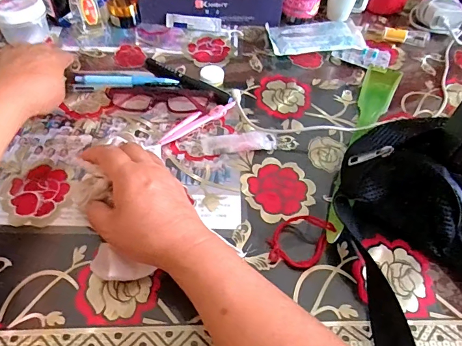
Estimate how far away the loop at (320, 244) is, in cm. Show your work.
Endpoints: (267, 242), (326, 242)
True span ~ 5.5 cm
Apparent span = 326 - 267 = 59 px
Focal length ~ 370 px
Depth = focal length * true span / apparent span = 370 * 5.5 / 59 = 34.5 cm
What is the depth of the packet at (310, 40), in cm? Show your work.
Endpoints: (269, 40), (362, 36)
True span ~ 13.8 cm
Apparent span = sqrt((362 - 269)**2 + (40 - 36)**2) = 93 px
Depth = focal length * true span / apparent span = 370 * 13.8 / 93 = 54.9 cm
